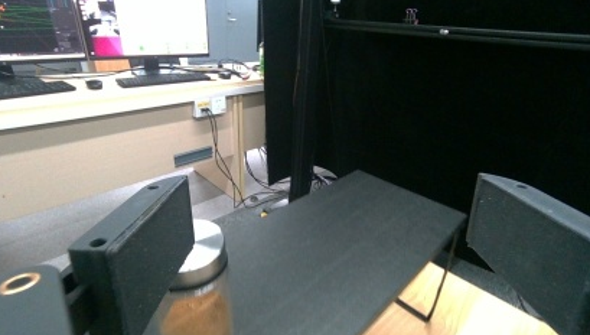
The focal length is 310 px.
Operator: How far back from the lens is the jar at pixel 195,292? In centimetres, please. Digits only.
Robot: 20.4
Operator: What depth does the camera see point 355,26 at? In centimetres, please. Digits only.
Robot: 136.2
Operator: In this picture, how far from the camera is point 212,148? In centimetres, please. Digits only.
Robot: 186.0
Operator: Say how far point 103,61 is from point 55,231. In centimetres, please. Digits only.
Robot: 98.2
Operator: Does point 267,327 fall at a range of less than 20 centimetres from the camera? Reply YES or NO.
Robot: NO
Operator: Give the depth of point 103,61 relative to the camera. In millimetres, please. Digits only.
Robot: 1679
